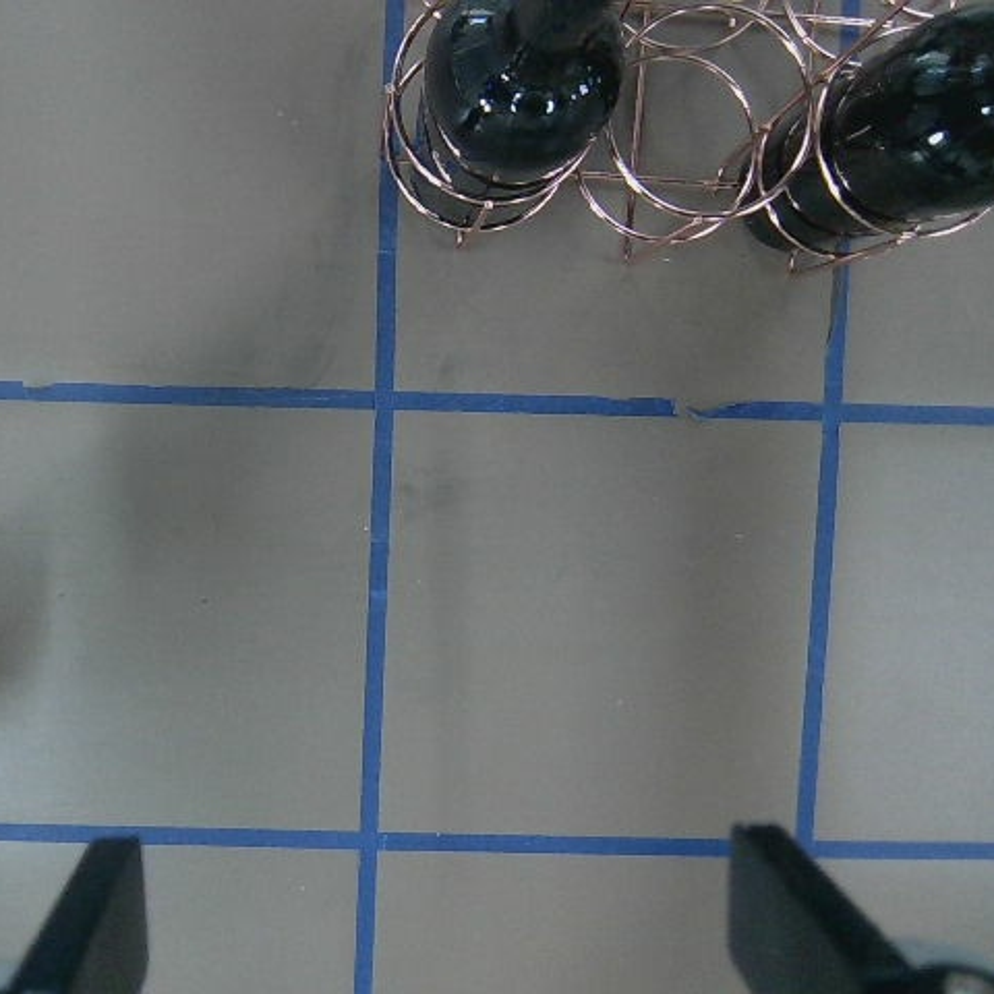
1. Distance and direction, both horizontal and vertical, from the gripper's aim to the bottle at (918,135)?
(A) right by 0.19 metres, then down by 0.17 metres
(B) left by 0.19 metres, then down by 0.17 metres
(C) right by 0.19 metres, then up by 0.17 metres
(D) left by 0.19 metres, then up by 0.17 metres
(C) right by 0.19 metres, then up by 0.17 metres
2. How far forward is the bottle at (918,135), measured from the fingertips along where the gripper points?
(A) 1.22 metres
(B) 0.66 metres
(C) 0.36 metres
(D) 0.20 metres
(D) 0.20 metres
